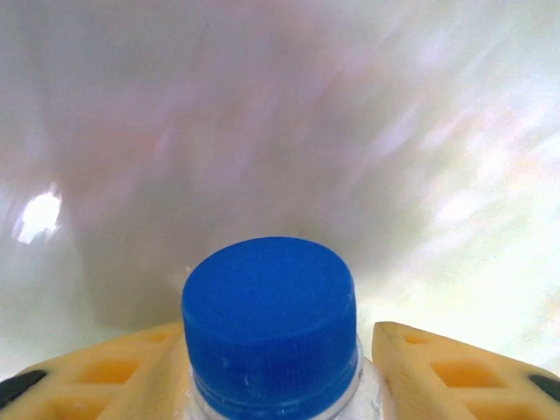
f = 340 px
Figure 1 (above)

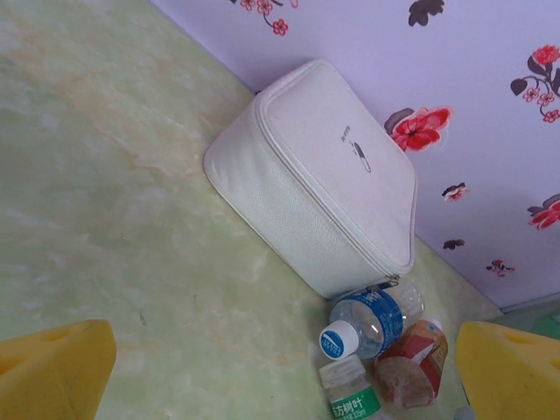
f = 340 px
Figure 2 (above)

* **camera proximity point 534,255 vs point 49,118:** point 49,118
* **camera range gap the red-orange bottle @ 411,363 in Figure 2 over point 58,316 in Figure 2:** 14.0 centimeters
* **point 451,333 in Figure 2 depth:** 55.9 centimeters
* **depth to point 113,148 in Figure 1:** 7.3 centimeters
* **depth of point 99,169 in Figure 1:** 7.3 centimeters
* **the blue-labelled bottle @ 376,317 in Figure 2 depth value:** 32.6 centimeters
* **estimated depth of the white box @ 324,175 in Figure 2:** 31.6 centimeters
